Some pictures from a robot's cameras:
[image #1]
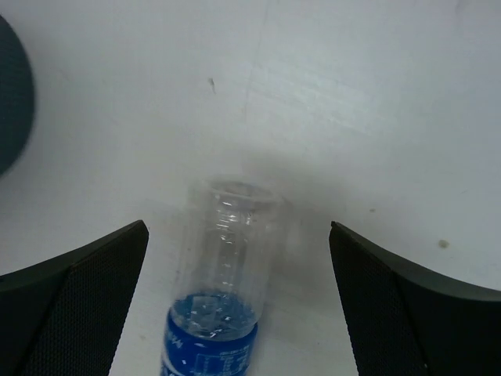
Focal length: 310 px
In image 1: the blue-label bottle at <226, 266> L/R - Left
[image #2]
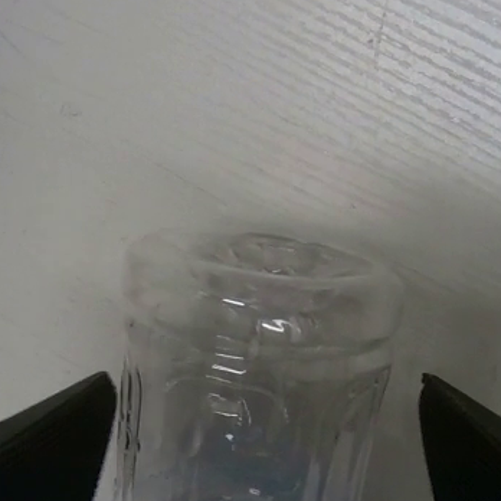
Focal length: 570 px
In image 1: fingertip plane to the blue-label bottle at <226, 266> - 3 cm
